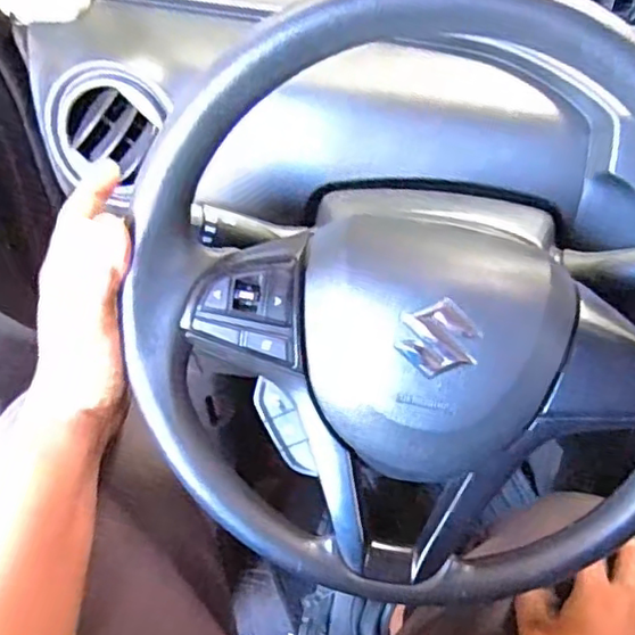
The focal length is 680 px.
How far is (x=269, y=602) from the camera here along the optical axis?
102.1cm

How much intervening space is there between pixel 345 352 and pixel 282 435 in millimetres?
74

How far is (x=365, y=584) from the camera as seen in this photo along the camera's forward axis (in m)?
0.428

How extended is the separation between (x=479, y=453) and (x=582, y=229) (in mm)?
216

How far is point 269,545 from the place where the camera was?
0.430 meters

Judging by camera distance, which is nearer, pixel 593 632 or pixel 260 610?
pixel 593 632

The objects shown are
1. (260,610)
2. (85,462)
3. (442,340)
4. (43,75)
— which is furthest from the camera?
(260,610)

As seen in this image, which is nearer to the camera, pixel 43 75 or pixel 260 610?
pixel 43 75

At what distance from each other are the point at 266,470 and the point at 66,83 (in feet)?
1.062

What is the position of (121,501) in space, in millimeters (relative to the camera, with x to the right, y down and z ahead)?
(-133, 128, 468)

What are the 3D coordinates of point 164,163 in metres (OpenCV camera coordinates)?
(-0.078, -0.077, 0.390)

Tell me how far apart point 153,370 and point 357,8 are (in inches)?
8.70

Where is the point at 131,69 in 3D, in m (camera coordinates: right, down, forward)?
(-0.135, -0.179, 0.574)

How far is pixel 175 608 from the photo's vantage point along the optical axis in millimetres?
449

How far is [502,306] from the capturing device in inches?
15.34

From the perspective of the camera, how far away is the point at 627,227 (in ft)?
1.639

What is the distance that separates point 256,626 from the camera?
0.993 meters

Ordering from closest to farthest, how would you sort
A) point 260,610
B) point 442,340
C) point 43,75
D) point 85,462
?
point 442,340
point 85,462
point 43,75
point 260,610

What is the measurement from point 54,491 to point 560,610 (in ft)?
1.170

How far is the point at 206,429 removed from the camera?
42.7cm

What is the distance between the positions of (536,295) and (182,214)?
0.675 ft

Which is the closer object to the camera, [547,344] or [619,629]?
[547,344]

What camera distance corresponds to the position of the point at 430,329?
38.3 centimetres
